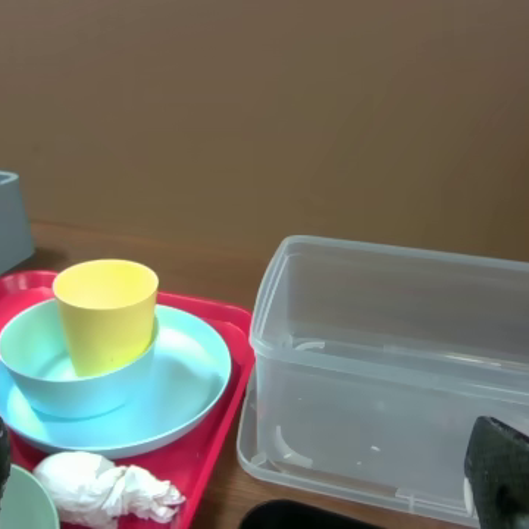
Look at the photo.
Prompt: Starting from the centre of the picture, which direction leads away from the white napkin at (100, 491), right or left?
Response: right

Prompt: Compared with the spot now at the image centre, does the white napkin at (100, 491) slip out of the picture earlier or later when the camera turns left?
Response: later

